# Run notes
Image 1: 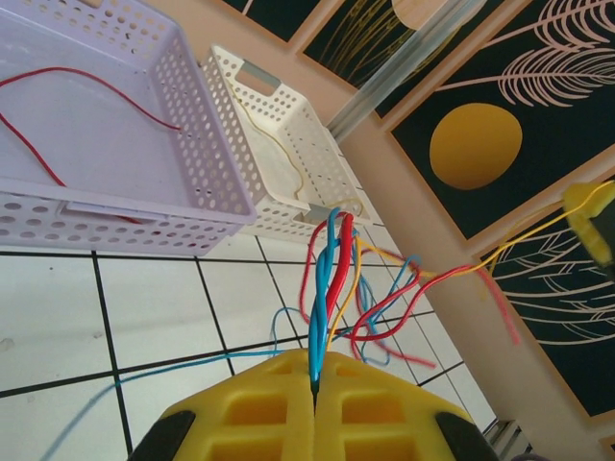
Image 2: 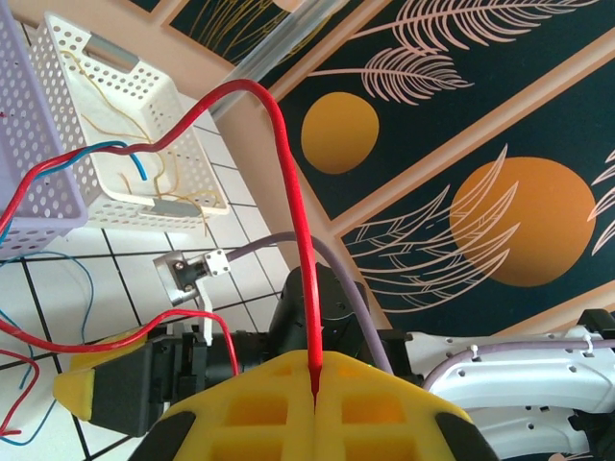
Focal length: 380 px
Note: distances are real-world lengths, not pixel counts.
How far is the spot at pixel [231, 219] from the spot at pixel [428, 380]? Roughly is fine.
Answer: About 20 in
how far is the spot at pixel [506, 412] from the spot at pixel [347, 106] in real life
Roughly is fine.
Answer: About 25 in
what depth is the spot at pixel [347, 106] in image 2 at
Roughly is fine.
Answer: About 32 in
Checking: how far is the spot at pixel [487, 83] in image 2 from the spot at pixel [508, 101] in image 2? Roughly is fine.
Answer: About 2 in
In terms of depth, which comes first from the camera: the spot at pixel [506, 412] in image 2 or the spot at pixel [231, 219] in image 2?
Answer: The spot at pixel [506, 412] in image 2
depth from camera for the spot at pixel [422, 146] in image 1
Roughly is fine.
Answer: About 33 in
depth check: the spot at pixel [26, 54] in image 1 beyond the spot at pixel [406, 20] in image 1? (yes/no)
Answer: No
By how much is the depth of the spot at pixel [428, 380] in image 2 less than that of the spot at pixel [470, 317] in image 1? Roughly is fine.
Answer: 17 in
